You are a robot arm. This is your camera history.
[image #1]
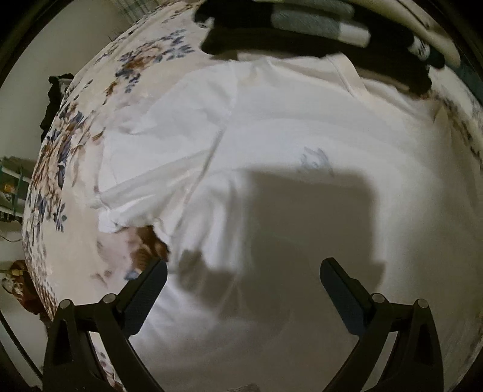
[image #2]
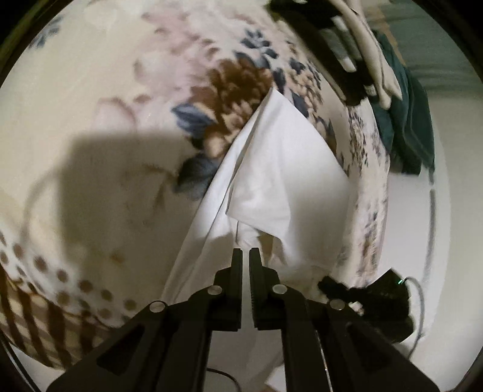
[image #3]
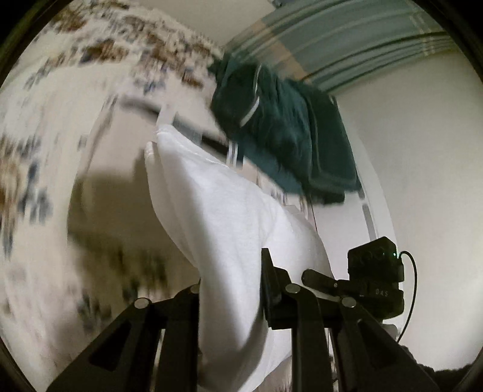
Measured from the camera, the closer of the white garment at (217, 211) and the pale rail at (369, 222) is the white garment.
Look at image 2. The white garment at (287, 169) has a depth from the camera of 19 centimetres.
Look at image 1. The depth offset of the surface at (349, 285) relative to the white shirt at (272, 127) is -9 centimetres.
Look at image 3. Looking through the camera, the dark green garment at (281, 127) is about 62 centimetres away.
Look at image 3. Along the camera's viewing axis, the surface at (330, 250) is 99 centimetres out.
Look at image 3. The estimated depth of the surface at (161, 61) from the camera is 44 centimetres.
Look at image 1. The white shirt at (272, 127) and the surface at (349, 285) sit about 14 centimetres from each other.
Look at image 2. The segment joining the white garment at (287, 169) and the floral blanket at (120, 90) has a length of 17 centimetres.
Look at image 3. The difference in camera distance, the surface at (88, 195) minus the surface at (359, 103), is -87 centimetres.
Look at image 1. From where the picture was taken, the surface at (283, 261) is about 12 centimetres away.
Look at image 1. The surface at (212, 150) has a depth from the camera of 17 centimetres.
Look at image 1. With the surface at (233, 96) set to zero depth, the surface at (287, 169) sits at -3 centimetres.
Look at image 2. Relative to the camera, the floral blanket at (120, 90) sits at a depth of 10 centimetres.
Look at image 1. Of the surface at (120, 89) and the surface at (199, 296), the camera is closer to the surface at (199, 296).
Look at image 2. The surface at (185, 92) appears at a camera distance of 13 centimetres.
